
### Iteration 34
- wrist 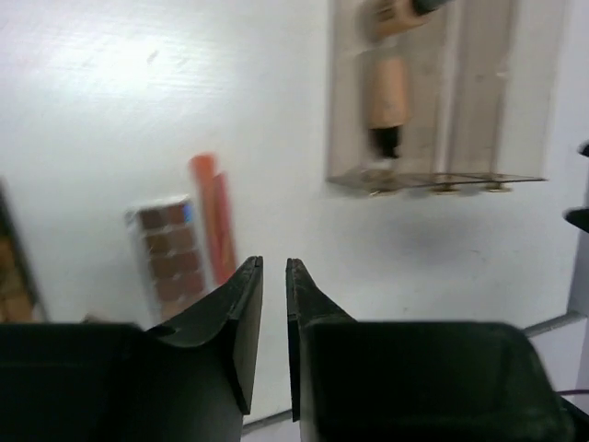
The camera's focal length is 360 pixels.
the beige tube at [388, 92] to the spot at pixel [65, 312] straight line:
328 millimeters
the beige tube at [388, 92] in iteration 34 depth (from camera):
324 millimeters

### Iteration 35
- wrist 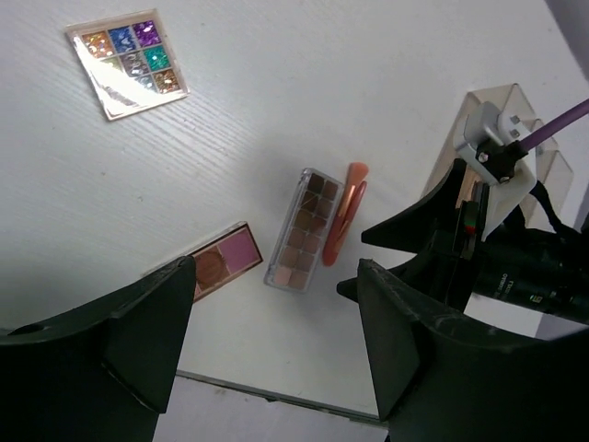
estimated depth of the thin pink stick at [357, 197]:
418 millimeters
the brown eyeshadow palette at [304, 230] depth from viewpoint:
392 millimeters
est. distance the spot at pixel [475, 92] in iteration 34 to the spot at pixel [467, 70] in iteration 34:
27 millimeters
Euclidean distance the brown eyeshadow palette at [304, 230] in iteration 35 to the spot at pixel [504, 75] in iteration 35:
424 millimeters
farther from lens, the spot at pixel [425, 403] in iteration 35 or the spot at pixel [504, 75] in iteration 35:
The spot at pixel [504, 75] in iteration 35
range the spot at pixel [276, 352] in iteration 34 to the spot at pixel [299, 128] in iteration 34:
223 millimeters
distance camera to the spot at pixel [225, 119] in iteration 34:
301 millimeters
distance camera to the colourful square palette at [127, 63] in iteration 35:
287 millimeters
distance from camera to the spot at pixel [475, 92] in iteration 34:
409 millimeters
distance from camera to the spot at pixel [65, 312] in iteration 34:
281 millimeters
